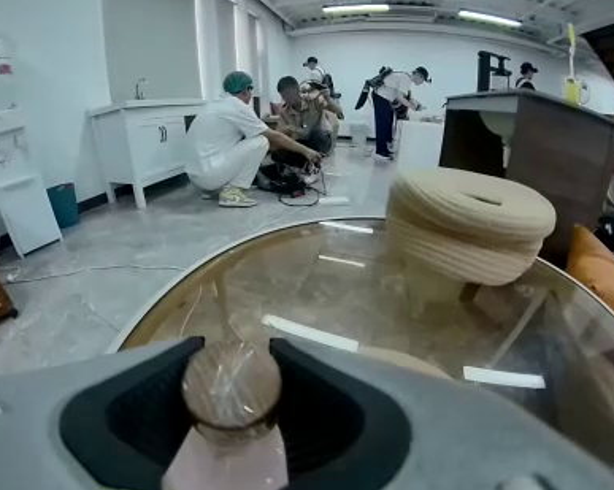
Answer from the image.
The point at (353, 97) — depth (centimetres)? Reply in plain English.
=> The point at (353, 97) appears at a camera distance of 464.2cm.
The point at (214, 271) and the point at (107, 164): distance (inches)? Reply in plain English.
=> Going straight from the point at (214, 271) to the point at (107, 164) covers 73.5in.
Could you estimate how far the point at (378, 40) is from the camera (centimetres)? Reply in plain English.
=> In this image, the depth of the point at (378, 40) is roughly 391.5cm.
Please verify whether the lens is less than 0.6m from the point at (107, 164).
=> no
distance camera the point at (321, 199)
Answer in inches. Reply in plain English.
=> The point at (321, 199) lies at roughly 68.4in from the camera.
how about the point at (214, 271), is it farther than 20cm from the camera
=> yes
